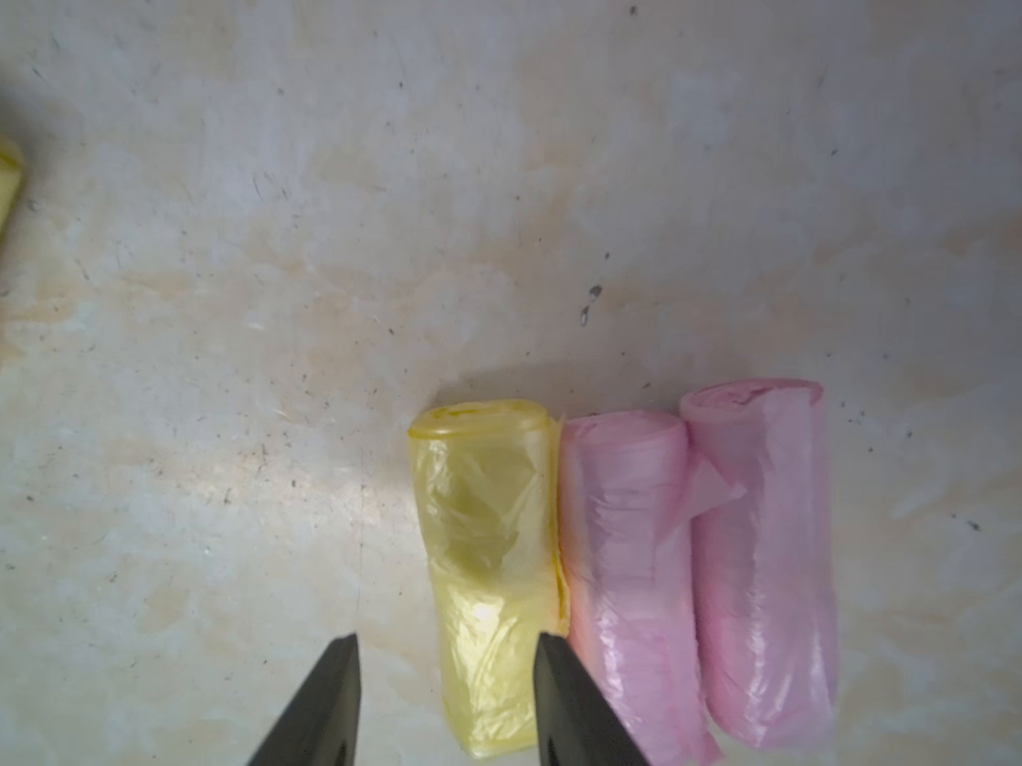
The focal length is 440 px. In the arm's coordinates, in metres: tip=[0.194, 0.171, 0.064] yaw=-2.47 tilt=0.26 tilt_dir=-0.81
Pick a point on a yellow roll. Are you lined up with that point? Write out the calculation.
Yellow roll: at (486, 570)
Spot straight below the gripper: (456, 568)
Error right in the image: about 0.008 m
Error up in the image: about 0.000 m
Image right, in the arm's axes = (cos(yaw), sin(yaw)) = (cos(-2.47), sin(-2.47)) = (-0.783, -0.622)
Image up, in the arm's axes = (-sin(yaw), cos(yaw)) = (0.622, -0.783)
Move = error right * image right + error up * image up = 0.008 * (-0.783, -0.622) + 0.000 * (0.622, -0.783) = (-0.006, -0.005) m
New position = tip + move = (0.194, 0.171) + (-0.006, -0.005) = (0.188, 0.166) m
Distance to move = sqrt((-0.006)^2 + (-0.005)^2) = 0.008 m
Lined up (within 0.02 m)? 0.008 < 0.02, so yes
